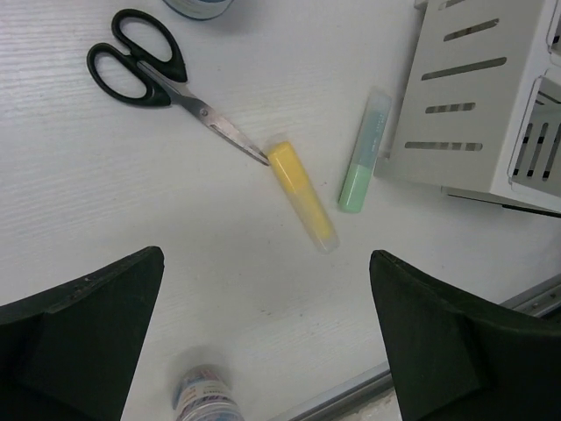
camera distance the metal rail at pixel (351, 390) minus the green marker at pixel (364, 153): 2.9 inches
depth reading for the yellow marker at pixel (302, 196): 12.2 inches
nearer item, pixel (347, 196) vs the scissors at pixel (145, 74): the scissors at pixel (145, 74)
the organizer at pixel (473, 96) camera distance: 10.2 inches
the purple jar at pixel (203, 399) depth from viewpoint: 11.1 inches
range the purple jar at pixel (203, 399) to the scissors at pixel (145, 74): 10.3 inches
